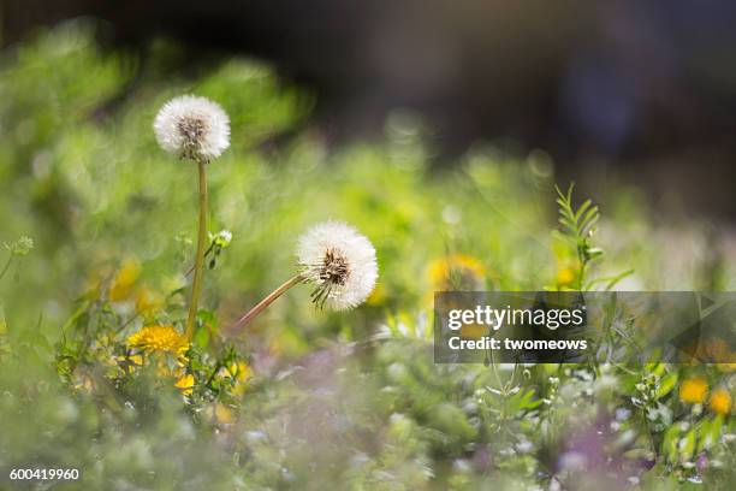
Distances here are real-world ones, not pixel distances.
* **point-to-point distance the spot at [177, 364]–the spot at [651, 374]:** 9.9 inches
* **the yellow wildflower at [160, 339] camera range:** 26.4 inches
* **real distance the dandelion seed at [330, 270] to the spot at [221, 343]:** 4.1 inches
